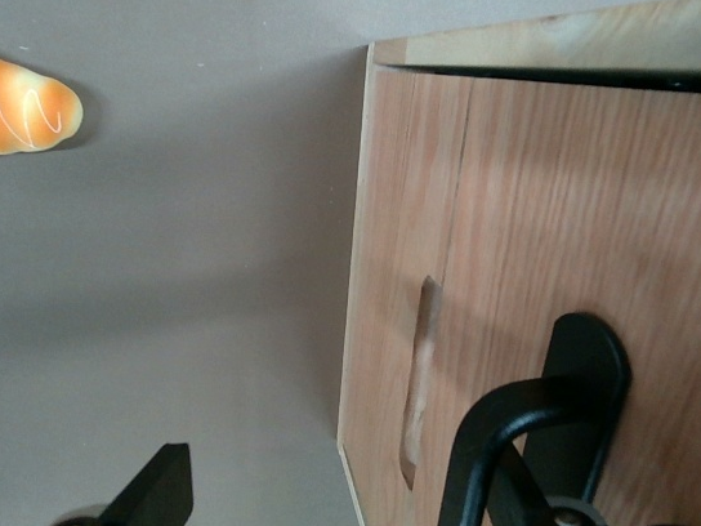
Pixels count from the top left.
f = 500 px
How far away from the viewer does the top drawer located at (626, 205) sit? Answer in cm. A rough figure will do.
=> 12 cm.
How far away from the viewer does the spot at pixel (219, 3) sit? Answer in cm. A rough figure will do.
=> 31 cm.
How far away from the viewer does the spot at pixel (98, 62) sit? Answer in cm. A rough figure will do.
=> 31 cm.
How far away from the viewer does the spot at pixel (217, 212) sit? Answer in cm. A rough figure will do.
=> 36 cm.
How far away from the viewer does the spot at pixel (464, 96) sit? Answer in cm. A rough figure will do.
=> 20 cm.
How far away from the viewer does the spot at pixel (474, 93) sit? Answer in cm. A rough figure will do.
=> 19 cm.
